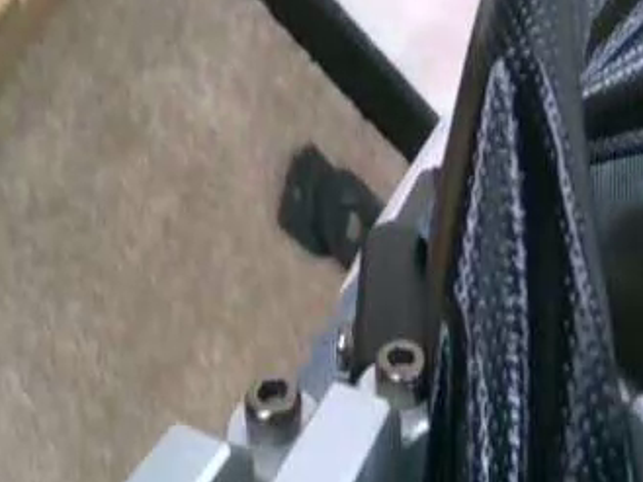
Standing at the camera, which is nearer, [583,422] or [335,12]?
[583,422]

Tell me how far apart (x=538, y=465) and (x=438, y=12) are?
1.301ft

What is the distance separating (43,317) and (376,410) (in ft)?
1.132

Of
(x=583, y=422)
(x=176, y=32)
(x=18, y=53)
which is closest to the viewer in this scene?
(x=583, y=422)

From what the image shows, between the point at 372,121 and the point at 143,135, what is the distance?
190 mm

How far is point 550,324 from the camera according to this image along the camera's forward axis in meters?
0.083

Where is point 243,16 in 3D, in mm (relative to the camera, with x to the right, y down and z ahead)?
(-58, -130, 491)

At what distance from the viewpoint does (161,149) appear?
0.443m

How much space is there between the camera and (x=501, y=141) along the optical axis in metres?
0.088

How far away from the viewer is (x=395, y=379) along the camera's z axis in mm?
95

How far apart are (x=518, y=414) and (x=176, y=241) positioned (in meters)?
0.374

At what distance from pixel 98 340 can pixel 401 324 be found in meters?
0.329

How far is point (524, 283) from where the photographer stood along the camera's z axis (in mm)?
85

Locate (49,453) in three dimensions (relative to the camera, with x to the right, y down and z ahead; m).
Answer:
(-0.147, 0.087, 0.370)

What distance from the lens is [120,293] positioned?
0.411m

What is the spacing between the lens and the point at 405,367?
0.097 metres

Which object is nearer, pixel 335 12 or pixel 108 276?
pixel 108 276

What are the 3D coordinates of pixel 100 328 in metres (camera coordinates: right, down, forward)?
(-0.131, 0.039, 0.401)

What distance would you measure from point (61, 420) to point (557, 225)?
35.2cm

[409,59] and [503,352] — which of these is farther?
[409,59]

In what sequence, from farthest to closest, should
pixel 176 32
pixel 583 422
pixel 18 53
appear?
pixel 176 32 → pixel 18 53 → pixel 583 422

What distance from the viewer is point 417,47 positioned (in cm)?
47.6

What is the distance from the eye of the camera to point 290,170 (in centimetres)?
49.1
